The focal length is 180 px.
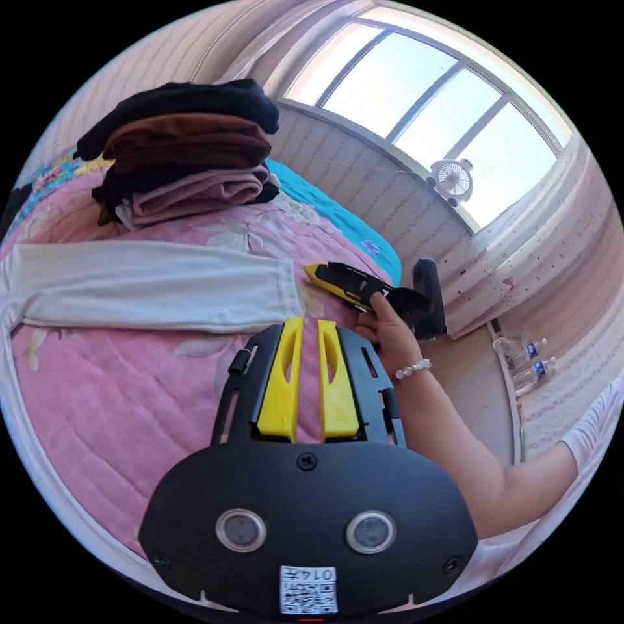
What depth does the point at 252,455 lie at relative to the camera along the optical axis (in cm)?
4.6

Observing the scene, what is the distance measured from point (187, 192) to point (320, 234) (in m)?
0.297

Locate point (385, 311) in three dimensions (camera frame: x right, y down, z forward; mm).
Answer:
(90, -8, 219)

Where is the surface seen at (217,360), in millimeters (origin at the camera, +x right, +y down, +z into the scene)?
(-96, 43, 166)

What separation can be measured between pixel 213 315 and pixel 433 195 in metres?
1.234

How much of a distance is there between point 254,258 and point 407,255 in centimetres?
104.2

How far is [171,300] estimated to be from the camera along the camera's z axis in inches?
6.53

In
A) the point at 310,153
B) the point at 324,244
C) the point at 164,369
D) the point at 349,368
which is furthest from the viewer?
the point at 310,153

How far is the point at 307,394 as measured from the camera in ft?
0.645

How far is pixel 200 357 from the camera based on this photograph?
0.159 m

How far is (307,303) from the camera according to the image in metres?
0.261

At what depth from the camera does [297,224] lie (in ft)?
1.275

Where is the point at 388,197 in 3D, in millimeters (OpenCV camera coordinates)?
(443, -712, 891)

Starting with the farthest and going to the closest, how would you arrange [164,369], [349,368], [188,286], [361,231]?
[361,231] → [188,286] → [164,369] → [349,368]

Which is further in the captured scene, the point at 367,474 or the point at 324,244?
the point at 324,244

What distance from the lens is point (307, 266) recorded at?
273 millimetres

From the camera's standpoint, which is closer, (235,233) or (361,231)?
(235,233)

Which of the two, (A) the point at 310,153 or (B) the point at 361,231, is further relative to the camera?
(A) the point at 310,153

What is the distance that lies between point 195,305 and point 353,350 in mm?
177

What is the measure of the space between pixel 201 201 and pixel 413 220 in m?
1.087

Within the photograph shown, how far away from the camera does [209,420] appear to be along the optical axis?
132mm

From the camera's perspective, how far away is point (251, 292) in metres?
0.228

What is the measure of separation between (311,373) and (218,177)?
0.327 m
